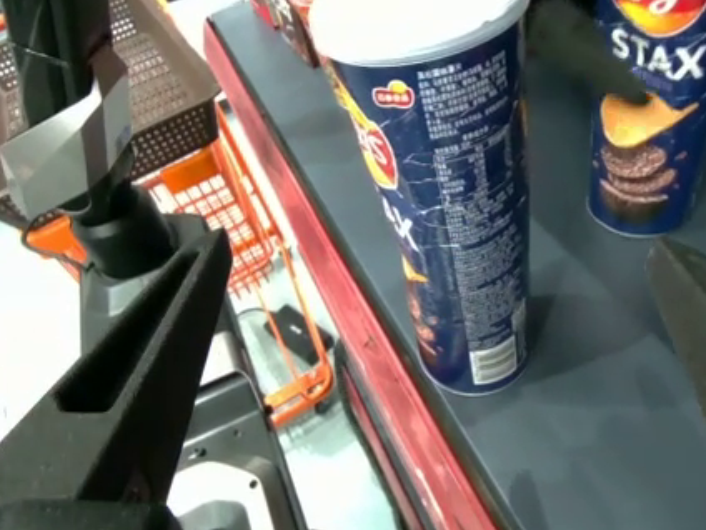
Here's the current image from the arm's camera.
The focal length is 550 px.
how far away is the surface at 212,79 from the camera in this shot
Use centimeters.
73
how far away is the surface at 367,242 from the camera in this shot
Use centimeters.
39
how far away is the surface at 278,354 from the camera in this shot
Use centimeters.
136
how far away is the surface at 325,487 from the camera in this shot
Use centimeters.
117
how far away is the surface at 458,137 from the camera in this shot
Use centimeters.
17
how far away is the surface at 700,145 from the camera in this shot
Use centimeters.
28
